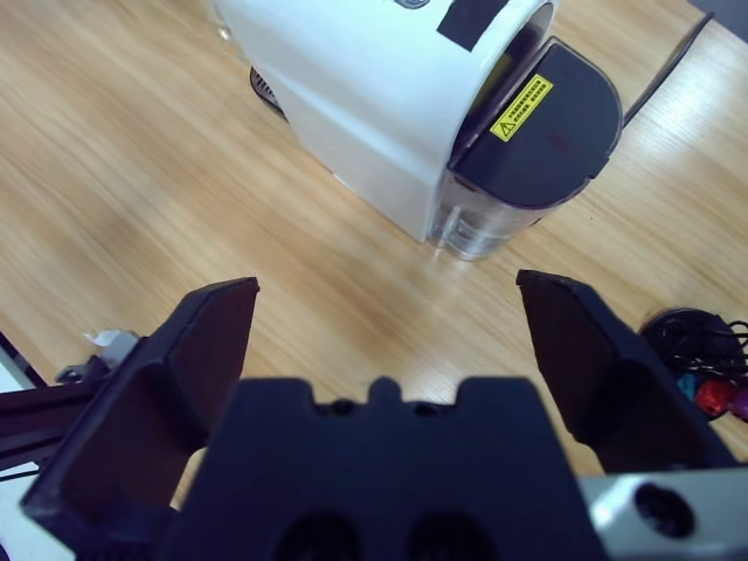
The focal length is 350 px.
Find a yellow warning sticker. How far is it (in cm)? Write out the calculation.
Position in the image: (535, 90)
Edge pixels: (498, 136), (545, 79)
Size in pixels = sqrt((545 - 498)^2 + (136 - 79)^2) = 74 px
Physical size ≈ 4.5 cm
Depth = focal length * physical size / size in pixels = 350 * 4.5 / 74 = 21.3 cm
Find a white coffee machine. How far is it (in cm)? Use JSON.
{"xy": [442, 108], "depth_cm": 17.4}
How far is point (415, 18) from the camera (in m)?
0.16
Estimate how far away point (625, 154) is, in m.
0.37
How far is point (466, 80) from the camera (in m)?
0.16
